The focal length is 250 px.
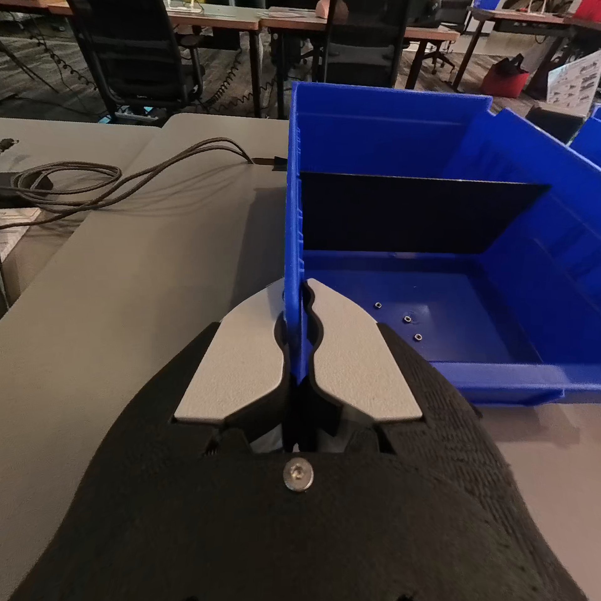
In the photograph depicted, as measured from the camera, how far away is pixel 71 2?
120.7 cm

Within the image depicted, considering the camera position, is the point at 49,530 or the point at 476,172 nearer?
the point at 49,530

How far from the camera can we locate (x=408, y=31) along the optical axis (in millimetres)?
1531

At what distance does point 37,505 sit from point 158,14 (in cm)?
193.7

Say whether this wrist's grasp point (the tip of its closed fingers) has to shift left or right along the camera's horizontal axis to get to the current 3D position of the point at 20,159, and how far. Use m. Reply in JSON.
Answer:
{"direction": "left", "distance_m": 0.410}

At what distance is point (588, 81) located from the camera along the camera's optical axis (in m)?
1.78

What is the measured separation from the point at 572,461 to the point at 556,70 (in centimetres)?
287.4

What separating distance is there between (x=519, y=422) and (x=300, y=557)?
0.20 metres

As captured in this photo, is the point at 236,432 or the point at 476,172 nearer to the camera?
the point at 236,432

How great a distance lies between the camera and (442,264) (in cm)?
25.1

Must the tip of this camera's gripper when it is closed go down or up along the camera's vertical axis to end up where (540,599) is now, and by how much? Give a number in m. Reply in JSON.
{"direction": "down", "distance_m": 0.052}

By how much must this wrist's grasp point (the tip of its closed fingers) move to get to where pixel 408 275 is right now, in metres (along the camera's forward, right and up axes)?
(0.095, 0.102, 0.013)

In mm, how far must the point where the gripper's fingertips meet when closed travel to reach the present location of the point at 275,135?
390

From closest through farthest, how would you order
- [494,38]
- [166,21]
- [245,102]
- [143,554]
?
[143,554] → [166,21] → [245,102] → [494,38]

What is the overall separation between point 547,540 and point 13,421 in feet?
1.00

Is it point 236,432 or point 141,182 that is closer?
point 236,432

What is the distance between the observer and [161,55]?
53.26 inches

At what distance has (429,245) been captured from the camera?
24.3 centimetres

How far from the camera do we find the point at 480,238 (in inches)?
9.30

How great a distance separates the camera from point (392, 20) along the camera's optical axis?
1.42m

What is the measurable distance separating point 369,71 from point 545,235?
2.00 m

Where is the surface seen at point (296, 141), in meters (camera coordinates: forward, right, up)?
(0.194, -0.003, 0.122)

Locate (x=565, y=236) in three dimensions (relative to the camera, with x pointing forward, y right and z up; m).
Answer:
(0.183, 0.193, 0.046)

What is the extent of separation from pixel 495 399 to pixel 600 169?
17.4cm

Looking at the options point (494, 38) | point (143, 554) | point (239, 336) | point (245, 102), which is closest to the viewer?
point (143, 554)

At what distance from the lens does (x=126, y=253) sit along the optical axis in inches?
9.38

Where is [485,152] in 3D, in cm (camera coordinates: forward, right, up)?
(25.8, 18.9, 15.1)
